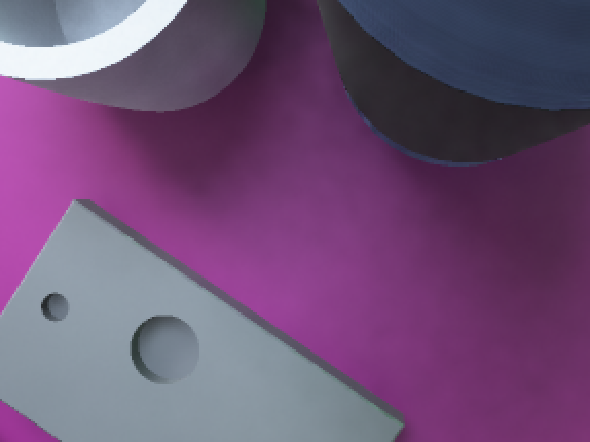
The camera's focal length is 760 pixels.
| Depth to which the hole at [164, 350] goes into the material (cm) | 0.5 |
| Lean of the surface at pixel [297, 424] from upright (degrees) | 90 |
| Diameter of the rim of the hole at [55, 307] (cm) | 0.6 |
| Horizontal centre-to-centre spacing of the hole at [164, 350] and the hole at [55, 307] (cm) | 2.4 |
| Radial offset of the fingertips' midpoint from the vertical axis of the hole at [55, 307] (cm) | 5.8 |
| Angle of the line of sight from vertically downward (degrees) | 7 |
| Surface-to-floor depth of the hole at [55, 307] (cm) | 0.3 |
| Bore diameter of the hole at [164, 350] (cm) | 1.4 |
